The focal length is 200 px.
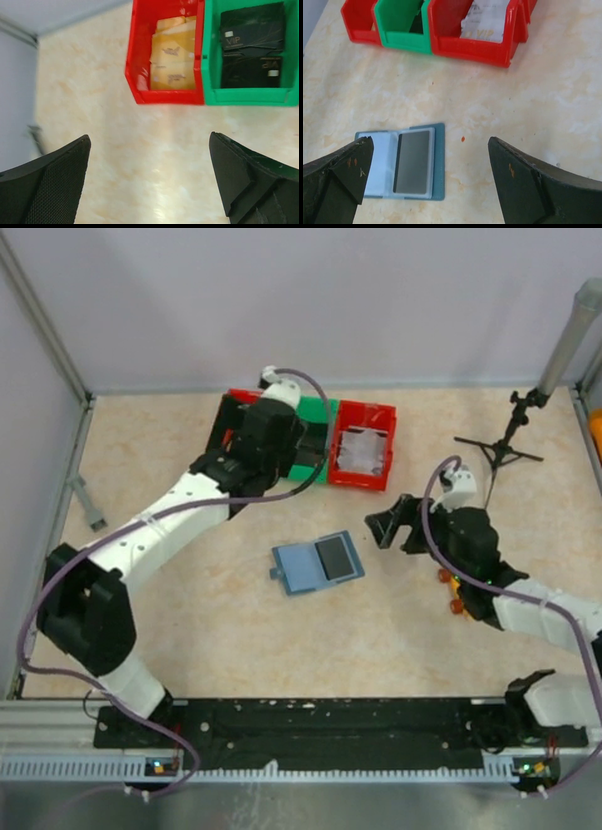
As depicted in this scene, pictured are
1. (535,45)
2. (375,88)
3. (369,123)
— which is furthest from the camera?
(375,88)

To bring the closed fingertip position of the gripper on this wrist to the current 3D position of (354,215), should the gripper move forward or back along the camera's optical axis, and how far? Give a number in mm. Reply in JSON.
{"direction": "back", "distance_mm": 38}

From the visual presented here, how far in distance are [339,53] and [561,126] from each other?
1.690ft

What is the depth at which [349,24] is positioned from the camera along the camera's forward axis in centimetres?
41.0

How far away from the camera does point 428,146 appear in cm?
27.9

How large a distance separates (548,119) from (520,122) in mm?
29

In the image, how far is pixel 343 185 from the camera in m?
0.096

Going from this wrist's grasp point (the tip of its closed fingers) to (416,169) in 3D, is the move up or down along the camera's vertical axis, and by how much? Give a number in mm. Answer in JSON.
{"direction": "down", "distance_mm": 58}

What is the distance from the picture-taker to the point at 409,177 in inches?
10.73

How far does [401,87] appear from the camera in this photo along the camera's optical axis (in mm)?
355

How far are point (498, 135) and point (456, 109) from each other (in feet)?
0.234

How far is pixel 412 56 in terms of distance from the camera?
36.9 cm

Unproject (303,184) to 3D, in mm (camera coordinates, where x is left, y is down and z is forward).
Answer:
(52, 25, 65)

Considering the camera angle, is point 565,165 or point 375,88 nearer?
point 565,165

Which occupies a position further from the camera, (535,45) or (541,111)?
(535,45)

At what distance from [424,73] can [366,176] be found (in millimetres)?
238

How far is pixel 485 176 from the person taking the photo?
9.59 inches

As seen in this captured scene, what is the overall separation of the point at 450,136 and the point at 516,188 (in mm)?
183

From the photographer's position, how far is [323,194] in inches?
3.06

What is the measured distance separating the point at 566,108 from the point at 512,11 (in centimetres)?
12.1

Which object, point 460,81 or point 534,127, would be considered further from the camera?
point 460,81

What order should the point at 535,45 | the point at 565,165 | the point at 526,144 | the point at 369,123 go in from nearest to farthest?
the point at 565,165 < the point at 526,144 < the point at 535,45 < the point at 369,123

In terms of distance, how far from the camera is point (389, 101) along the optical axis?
35.7 centimetres

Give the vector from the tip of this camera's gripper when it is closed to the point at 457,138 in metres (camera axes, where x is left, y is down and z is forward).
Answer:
(-0.024, 0.015, 0.127)

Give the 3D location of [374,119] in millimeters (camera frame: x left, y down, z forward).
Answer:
(143, 12, 357)

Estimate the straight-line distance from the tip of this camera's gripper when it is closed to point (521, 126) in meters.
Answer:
0.140

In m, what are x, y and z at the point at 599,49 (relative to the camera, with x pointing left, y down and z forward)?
(-0.165, -0.071, 0.242)
